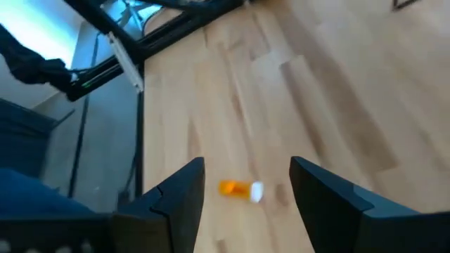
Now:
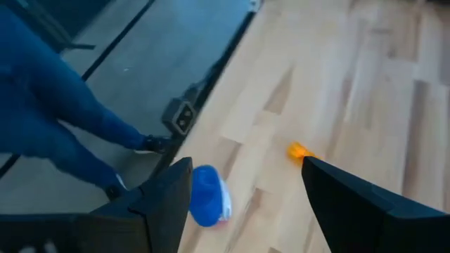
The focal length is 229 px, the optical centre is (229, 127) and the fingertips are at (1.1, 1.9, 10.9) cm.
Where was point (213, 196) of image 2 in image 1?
out of view
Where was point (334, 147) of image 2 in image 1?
[254, 163]
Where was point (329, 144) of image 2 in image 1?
[250, 163]
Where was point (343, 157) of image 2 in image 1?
[266, 168]
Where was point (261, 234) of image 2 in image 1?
out of view
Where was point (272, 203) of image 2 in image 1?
[236, 247]
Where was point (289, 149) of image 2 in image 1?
[221, 189]
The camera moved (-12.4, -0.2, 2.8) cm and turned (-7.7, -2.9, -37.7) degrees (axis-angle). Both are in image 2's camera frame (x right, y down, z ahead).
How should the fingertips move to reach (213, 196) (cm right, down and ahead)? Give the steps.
Same point in image 1: out of view, so can't triangulate
Estimated depth: about 25.3 cm
Right of the camera = (x - centre x) * depth / focal length = (213 - 229) * 25.3 / 229 = -1.8 cm
Down from the camera = (y - centre y) * depth / focal length = (196 - 127) * 25.3 / 229 = 7.6 cm
Offset = (right, down, depth) - fingertips = (-1.8, 7.6, 25.3) - (1.1, 1.9, 10.9) = (-2.9, 5.7, 14.4) cm
Between the fingers? no
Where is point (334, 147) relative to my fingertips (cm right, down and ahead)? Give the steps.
Same point in image 1: (254, 163)
Lens distortion: small
With the camera's turn undone = (254, 163) rotated by (7.7, 2.9, 37.7) degrees = (247, 145)
Parallax in x = 247 - 334 = -87 px
Pixels from centre = 247 - 229 = 18 px
Depth = (focal length * move right - pixels from centre * move ahead) / parallax = (229 * (-12.4) - 18 * 2.8) / (-87) = (-2839.6 - 50.4) / (-87) = -2890 / (-87) = 33.2 cm
Right of the camera = (x - centre x) * depth / focal length = (334 - 229) * 33.2 / 229 = 15.2 cm
Down from the camera = (y - centre y) * depth / focal length = (147 - 127) * 33.2 / 229 = 2.9 cm
Offset = (right, down, depth) - fingertips = (15.2, 2.9, 33.2) - (1.1, 1.9, 10.9) = (14.1, 1.0, 22.3) cm
Between the fingers? no
